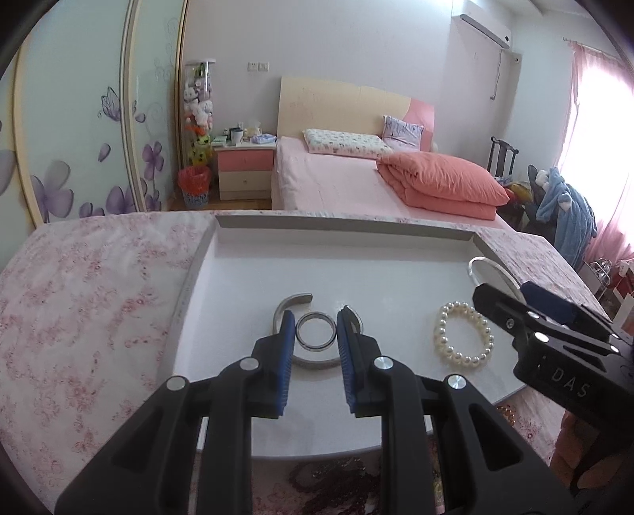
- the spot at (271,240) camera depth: 244 millimeters.
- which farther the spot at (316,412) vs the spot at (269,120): The spot at (269,120).
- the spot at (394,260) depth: 255 millimeters.
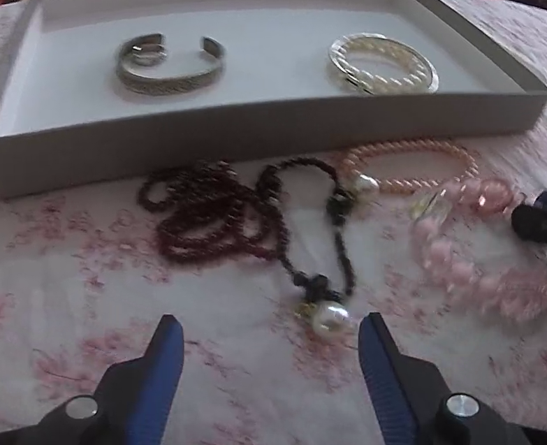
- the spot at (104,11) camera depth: 286 millimeters.
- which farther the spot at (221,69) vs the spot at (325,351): The spot at (221,69).
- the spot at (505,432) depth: 66 millimeters.
